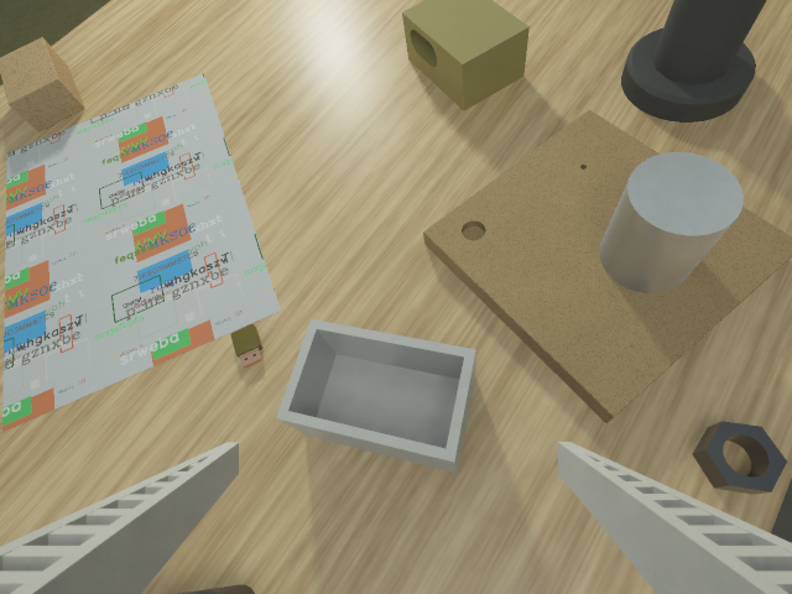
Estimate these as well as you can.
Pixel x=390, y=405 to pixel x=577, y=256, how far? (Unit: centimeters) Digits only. 15
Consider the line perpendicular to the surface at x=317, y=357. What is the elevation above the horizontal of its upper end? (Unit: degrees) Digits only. 0
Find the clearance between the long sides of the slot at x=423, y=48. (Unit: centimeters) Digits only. 2
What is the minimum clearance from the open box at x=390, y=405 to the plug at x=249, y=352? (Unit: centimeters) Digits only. 4
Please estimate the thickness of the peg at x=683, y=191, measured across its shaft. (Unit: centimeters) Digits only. 5
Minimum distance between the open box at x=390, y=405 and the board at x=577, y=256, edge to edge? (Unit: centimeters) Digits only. 4
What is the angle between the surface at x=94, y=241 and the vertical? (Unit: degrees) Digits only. 90
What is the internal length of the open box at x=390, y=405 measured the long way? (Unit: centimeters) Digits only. 9
